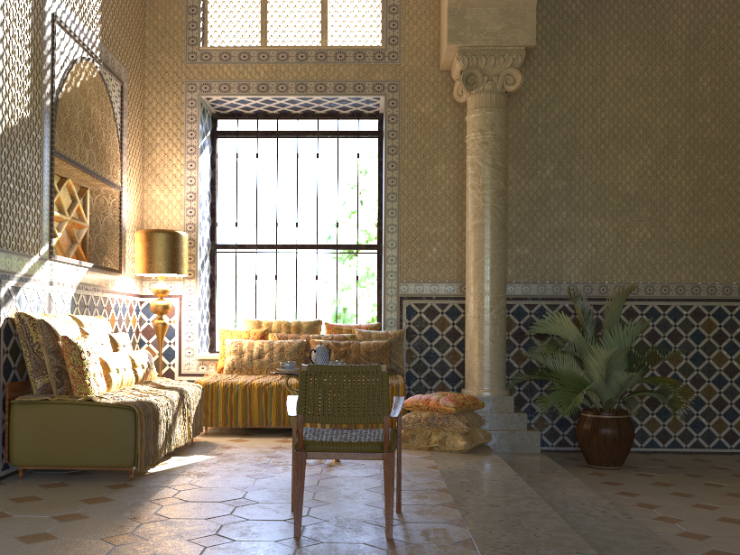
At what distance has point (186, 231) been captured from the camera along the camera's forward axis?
39.7 feet

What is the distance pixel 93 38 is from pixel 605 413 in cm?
806

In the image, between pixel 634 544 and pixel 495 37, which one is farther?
pixel 495 37

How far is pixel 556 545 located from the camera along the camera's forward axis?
5377 mm

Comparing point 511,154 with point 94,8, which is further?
point 511,154

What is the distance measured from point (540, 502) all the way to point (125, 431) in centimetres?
380

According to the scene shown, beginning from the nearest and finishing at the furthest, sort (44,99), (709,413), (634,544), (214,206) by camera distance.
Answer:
(634,544) < (44,99) < (709,413) < (214,206)

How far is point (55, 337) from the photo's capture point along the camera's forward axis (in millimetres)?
7622

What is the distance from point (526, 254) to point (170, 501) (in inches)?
283

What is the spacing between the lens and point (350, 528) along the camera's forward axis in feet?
18.8

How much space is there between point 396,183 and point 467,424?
425 cm

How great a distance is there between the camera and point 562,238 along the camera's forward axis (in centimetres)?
1209

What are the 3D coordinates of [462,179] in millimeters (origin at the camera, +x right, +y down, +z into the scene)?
(1388, -1473, 12161)

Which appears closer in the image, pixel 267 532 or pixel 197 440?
pixel 267 532

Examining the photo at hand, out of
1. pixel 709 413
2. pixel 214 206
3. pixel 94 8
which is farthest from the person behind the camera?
pixel 214 206

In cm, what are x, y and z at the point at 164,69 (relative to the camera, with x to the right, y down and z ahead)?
(-313, -316, 1227)

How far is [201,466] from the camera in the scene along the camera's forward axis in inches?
325

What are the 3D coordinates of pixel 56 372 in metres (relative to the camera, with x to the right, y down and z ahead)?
(-3.02, 0.91, 7.56)

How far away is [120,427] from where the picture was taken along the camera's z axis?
733 cm

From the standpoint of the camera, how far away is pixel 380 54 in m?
12.3

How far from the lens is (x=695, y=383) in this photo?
39.3 feet

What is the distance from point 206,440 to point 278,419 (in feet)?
3.38

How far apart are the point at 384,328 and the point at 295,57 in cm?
432
